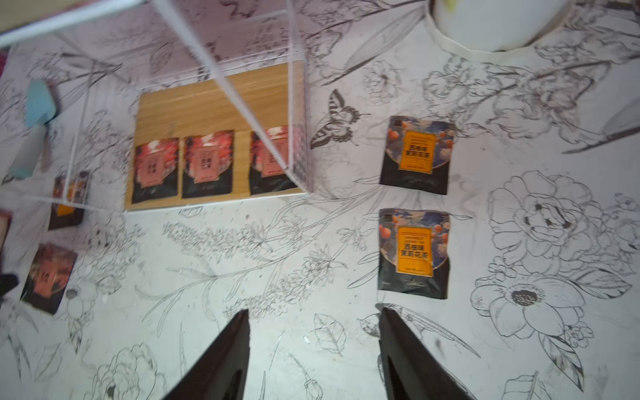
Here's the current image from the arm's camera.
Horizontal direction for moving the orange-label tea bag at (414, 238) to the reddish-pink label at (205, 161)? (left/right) left
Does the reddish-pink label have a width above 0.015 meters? yes
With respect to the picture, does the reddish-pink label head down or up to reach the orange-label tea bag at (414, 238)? down
